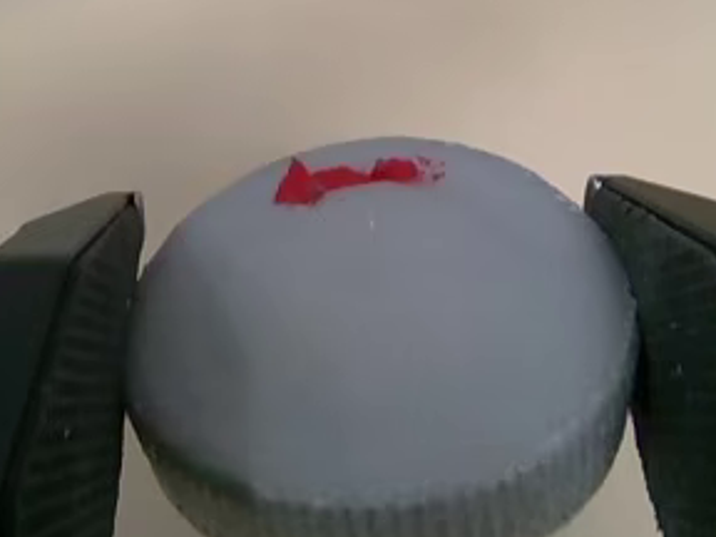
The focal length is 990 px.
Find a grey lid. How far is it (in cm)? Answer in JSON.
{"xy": [381, 361], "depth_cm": 7.8}
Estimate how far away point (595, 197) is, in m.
0.097
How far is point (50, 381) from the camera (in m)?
0.066
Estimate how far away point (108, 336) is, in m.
0.082
